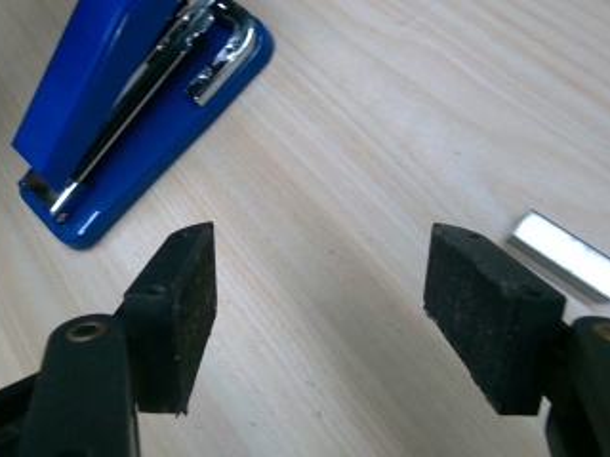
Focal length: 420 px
Seen from the camera, the surface at (403, 210) lies at a depth of 6.4 in.
The straight-line distance between the surface at (262, 164) and the surface at (321, 128) is 1.2 in.
Taking depth into account, the surface at (111, 280) and the surface at (283, 286) are 3.0 in apart.
In camera coordinates, the surface at (321, 128) has a depth of 7.0 in.
The surface at (21, 244) sits 7.4 in from the camera.
